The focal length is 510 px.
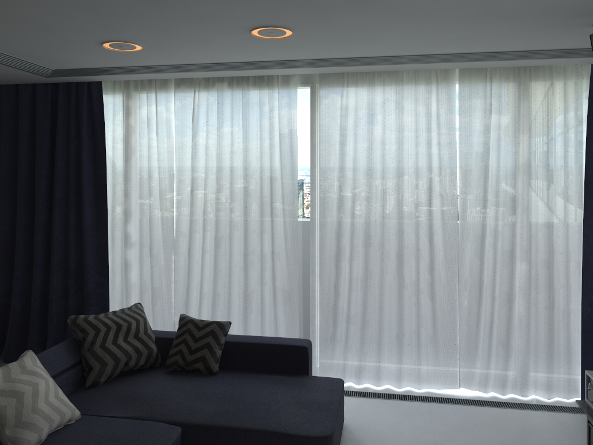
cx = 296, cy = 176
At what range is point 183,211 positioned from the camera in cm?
451

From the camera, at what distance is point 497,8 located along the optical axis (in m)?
2.60

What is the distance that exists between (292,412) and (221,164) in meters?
2.13

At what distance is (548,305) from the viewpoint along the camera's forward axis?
12.8 ft

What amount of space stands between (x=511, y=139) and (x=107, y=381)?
3423mm

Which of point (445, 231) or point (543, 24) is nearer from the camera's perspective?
point (543, 24)

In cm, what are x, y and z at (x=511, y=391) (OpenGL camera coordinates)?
(167, -167, -399)

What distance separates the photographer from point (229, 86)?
4.46 m

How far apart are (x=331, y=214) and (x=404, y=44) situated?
5.13 feet

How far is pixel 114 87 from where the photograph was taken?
4.61 metres

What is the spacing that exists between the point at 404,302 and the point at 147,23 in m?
2.81

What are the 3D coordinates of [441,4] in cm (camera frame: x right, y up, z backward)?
(72, 85, -254)

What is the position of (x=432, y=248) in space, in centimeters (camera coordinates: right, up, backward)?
(107, -57, -403)

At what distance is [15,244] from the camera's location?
4.65 m

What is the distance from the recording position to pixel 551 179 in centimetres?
388

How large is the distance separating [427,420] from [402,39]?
102 inches

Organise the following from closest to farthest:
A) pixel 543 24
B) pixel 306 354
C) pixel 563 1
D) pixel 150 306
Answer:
1. pixel 563 1
2. pixel 543 24
3. pixel 306 354
4. pixel 150 306

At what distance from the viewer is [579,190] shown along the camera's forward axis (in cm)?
388

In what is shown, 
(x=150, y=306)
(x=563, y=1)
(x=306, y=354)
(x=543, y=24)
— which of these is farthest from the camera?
(x=150, y=306)

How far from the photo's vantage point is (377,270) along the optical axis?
417cm

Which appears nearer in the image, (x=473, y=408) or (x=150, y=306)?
(x=473, y=408)

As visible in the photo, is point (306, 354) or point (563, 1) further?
point (306, 354)

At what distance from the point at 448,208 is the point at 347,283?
1017mm
